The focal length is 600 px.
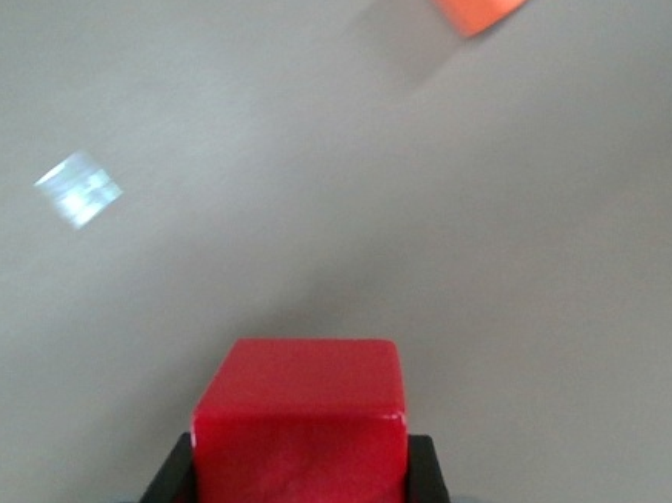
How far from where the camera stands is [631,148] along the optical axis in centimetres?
35.7

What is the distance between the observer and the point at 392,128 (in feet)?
1.07

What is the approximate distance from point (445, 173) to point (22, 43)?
0.737 feet

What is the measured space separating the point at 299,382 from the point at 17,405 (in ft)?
0.71

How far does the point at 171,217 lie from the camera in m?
0.30

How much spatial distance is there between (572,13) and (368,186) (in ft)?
0.53

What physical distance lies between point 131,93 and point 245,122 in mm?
58

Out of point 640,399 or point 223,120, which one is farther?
point 640,399

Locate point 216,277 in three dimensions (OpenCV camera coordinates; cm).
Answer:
(-6.2, 1.3, 31.0)

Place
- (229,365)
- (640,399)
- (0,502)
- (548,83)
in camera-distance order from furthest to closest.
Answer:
1. (640,399)
2. (548,83)
3. (0,502)
4. (229,365)

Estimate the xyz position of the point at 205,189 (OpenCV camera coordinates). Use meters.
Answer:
(-0.067, -0.032, 0.306)

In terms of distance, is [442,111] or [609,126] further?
[609,126]

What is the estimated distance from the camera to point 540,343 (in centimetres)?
35.2

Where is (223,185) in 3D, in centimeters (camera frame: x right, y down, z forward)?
(-5.8, -3.4, 30.8)

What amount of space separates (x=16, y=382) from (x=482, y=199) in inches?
10.30

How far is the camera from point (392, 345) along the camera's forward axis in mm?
171

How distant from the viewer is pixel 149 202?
30.1 centimetres

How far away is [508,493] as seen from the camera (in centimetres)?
35.3

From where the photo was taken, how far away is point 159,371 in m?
0.31

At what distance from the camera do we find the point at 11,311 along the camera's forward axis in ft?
0.95

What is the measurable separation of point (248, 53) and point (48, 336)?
174mm

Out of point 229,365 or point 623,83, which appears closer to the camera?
point 229,365

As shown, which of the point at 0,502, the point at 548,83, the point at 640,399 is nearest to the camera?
the point at 0,502
